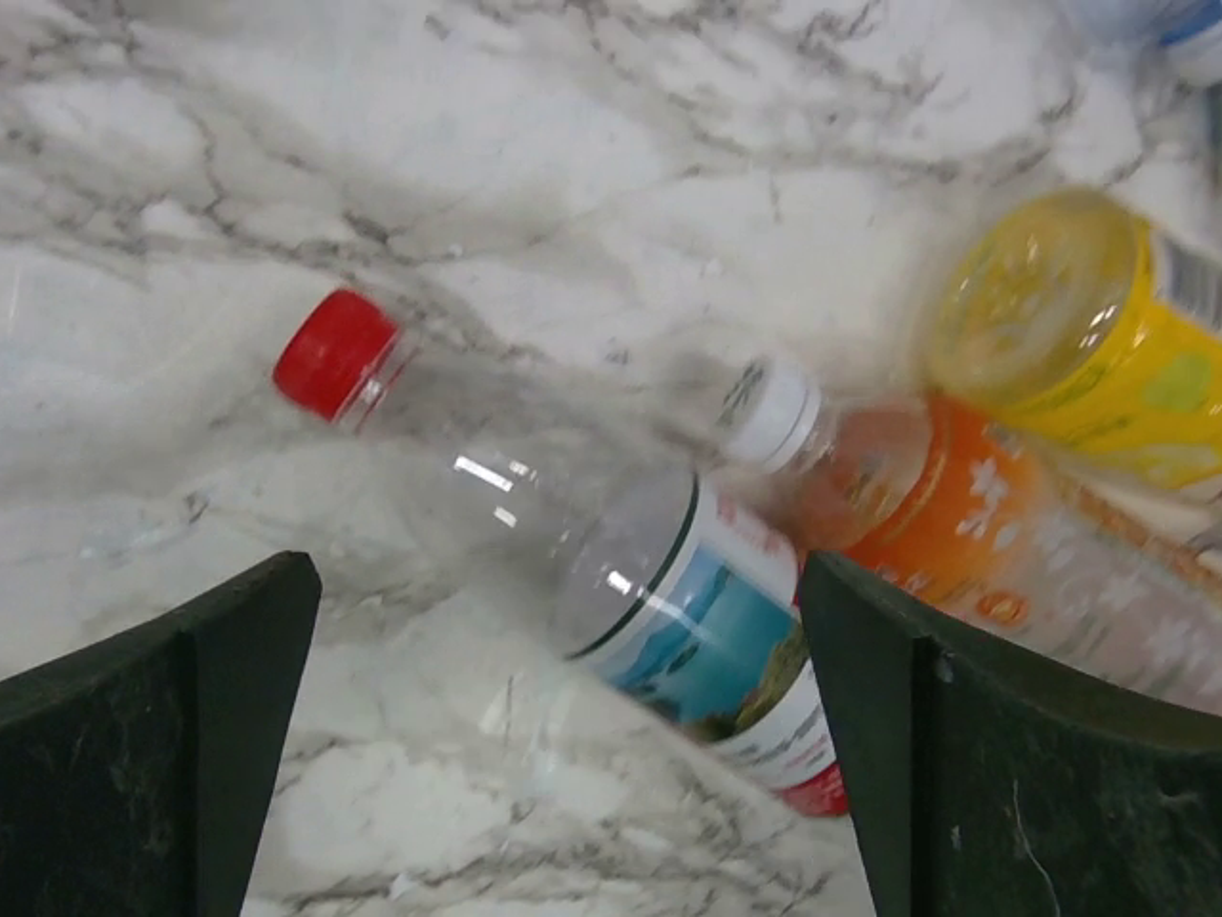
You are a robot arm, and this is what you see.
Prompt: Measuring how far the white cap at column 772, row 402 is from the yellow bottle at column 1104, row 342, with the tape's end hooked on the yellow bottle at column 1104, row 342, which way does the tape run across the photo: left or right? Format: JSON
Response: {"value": "left"}

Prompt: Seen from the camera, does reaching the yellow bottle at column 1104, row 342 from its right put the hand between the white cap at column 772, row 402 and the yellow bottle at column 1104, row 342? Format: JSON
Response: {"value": "no"}

